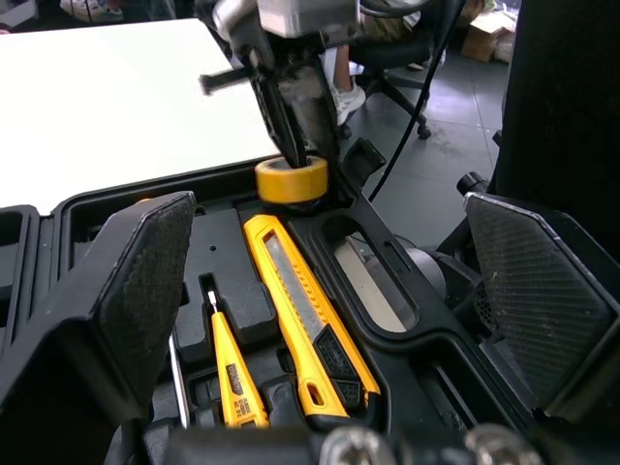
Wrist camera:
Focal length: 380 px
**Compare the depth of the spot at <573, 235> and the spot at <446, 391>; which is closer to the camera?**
the spot at <573, 235>

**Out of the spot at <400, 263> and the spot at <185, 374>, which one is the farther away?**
the spot at <400, 263>

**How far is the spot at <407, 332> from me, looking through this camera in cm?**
about 19 centimeters

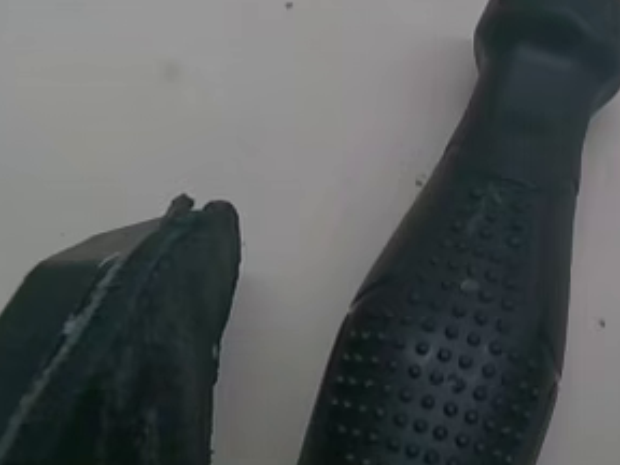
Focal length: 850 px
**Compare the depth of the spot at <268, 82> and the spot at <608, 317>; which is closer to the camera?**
the spot at <608, 317>

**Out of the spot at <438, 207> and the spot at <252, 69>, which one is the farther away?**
the spot at <252, 69>

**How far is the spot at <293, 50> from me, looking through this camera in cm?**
about 12 centimeters

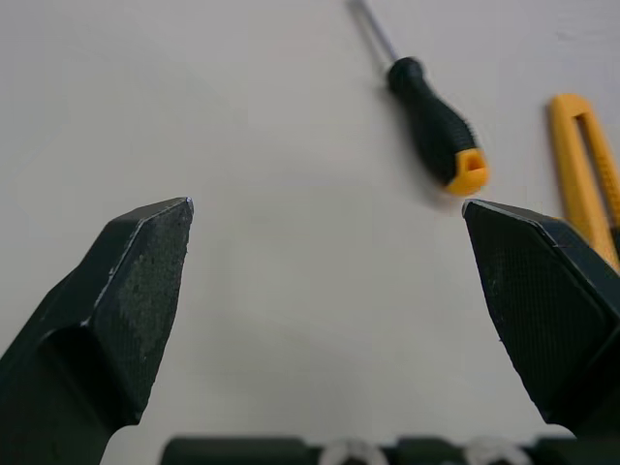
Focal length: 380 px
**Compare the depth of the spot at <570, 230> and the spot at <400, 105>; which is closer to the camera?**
the spot at <570, 230>

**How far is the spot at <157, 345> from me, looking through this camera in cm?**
about 7 centimeters

